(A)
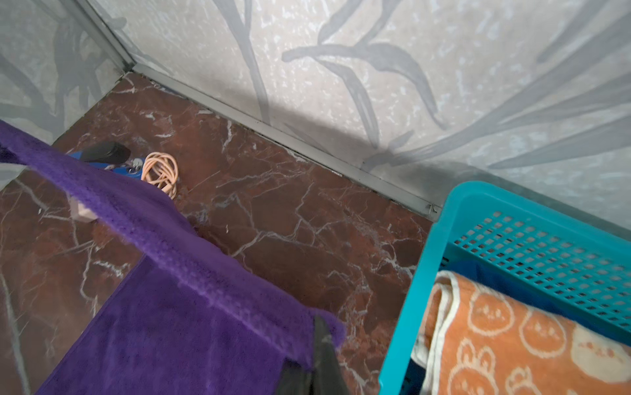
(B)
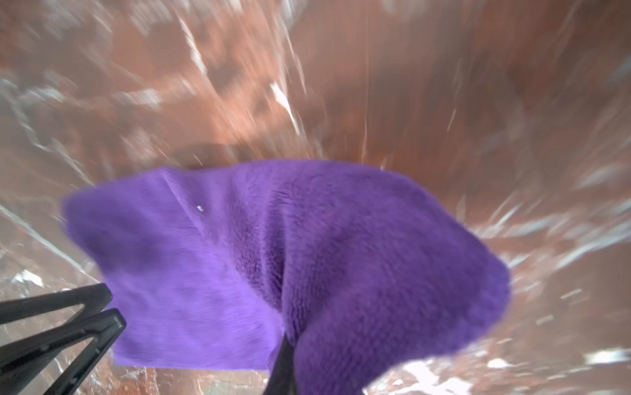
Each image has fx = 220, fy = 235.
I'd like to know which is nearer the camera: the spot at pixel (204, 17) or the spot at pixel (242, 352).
spot at pixel (204, 17)
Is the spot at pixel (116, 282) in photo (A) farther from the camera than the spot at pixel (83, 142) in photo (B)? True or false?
true
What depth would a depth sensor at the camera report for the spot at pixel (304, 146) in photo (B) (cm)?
14.7
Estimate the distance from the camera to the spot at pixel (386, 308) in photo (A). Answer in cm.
28.4
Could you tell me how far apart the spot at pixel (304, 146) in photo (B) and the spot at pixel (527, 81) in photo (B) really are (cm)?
12.1
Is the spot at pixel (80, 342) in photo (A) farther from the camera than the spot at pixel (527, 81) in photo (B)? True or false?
true
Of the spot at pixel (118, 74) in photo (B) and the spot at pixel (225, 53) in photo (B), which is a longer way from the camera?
spot at pixel (118, 74) in photo (B)
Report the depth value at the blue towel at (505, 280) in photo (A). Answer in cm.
27.7
